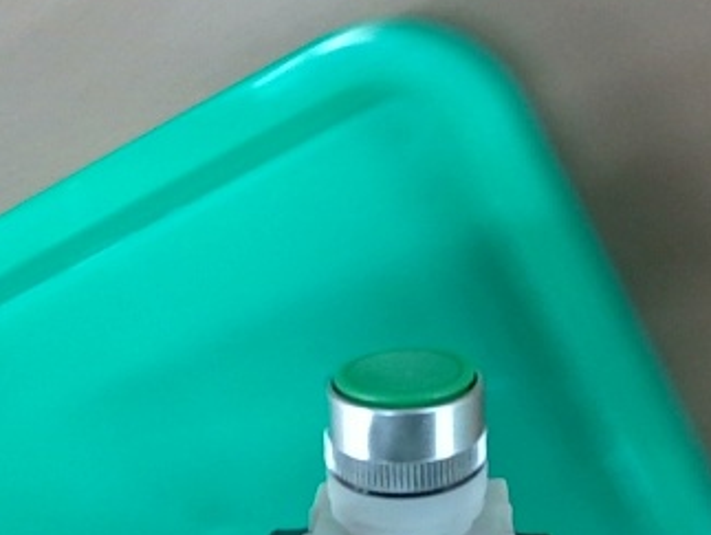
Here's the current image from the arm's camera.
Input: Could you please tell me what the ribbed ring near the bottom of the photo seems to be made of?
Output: Shiny, silvery metal
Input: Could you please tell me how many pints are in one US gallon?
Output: Eight pints
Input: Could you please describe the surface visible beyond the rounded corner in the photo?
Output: It is a plain, greyish-brown surface.
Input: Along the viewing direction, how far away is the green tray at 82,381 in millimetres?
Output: 290
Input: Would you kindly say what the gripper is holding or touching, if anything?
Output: It doesn't appear to be holding or touching anything in view.
